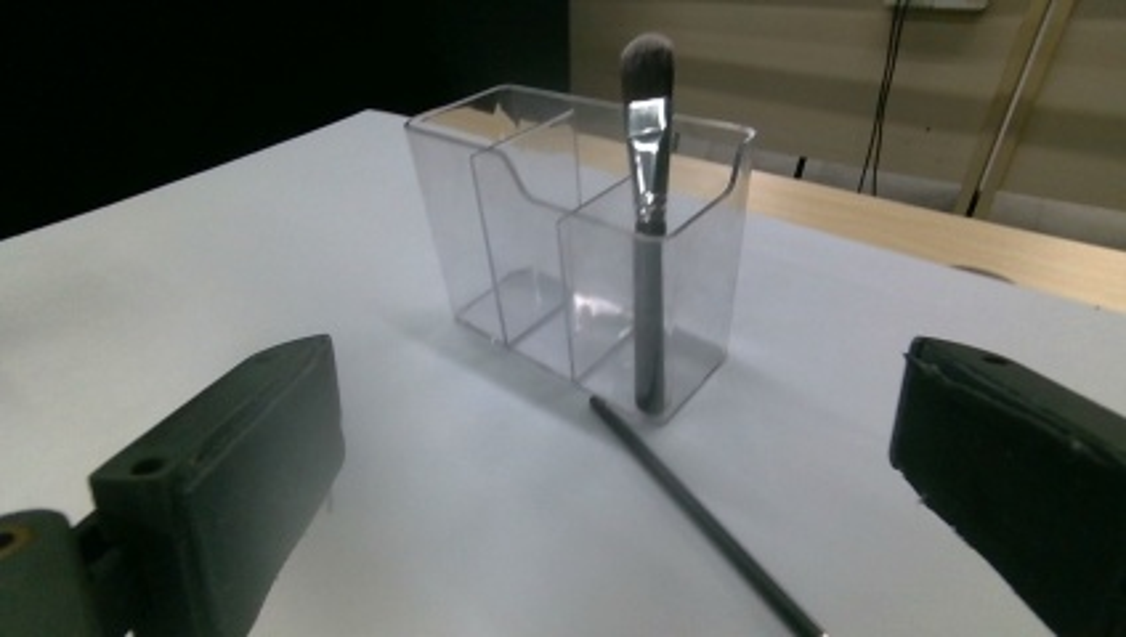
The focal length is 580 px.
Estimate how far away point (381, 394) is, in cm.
25.4
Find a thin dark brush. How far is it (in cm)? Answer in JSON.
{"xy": [646, 54], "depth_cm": 21.0}
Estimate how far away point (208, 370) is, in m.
0.279
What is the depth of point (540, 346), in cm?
24.8
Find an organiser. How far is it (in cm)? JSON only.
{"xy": [545, 303], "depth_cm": 22.9}
